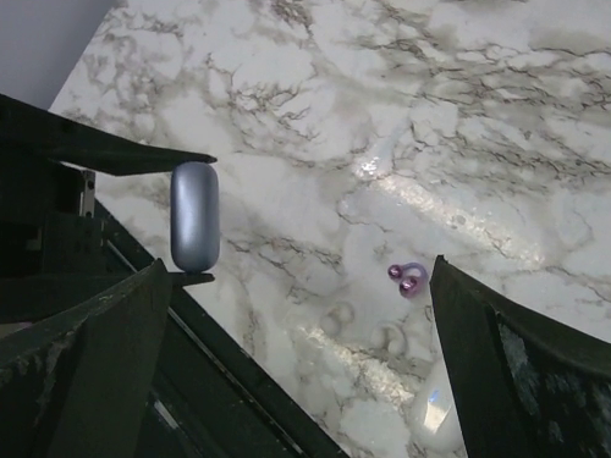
<question>Depth of the spot at pixel (565, 18) from the viewer (cm)? Digits only.</question>
<answer>35.4</answer>
<question>Which is at a greater distance from the camera, the spot at pixel (186, 116) or the spot at pixel (309, 243)?</question>
<answer>spot at pixel (186, 116)</answer>
<question>Judge whether the spot at pixel (110, 376) lies more than 5 centimeters away from the camera.</question>
<answer>Yes.</answer>
<question>distance camera the spot at pixel (396, 199)
Give it in cm. Digits only.</question>
<answer>39.1</answer>
<question>closest to cam between the spot at pixel (353, 137) and the spot at pixel (573, 39)?</question>
<answer>spot at pixel (573, 39)</answer>
